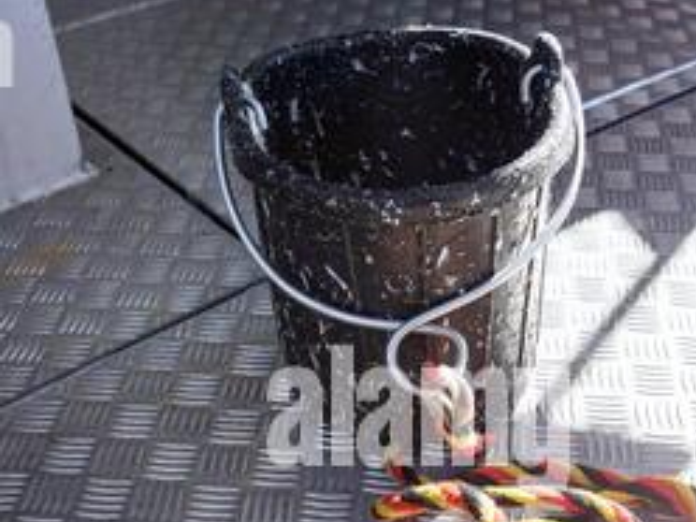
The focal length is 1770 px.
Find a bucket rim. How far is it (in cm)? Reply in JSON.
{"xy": [425, 192], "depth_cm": 147.2}
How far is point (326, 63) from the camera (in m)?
1.678
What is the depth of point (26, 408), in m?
1.764
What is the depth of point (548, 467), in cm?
164.1
